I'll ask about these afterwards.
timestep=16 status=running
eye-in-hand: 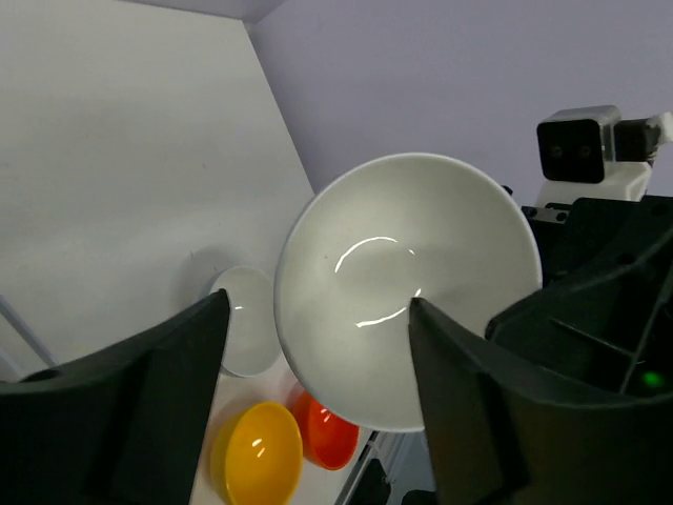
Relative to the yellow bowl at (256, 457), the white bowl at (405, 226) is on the right in the image.
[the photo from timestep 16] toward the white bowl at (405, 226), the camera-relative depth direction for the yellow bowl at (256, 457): closer
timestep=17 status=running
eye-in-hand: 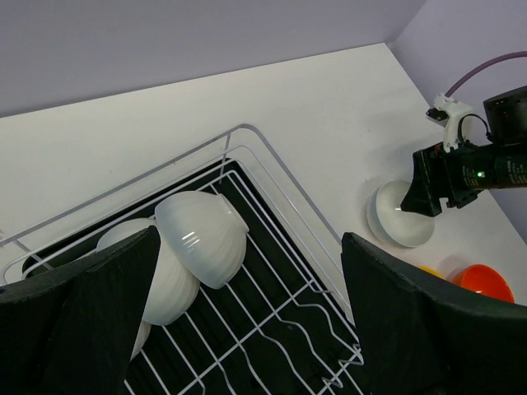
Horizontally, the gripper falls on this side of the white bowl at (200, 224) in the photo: right
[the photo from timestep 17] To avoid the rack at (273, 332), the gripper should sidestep left.
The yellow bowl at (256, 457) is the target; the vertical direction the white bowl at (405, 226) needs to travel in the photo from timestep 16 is down.
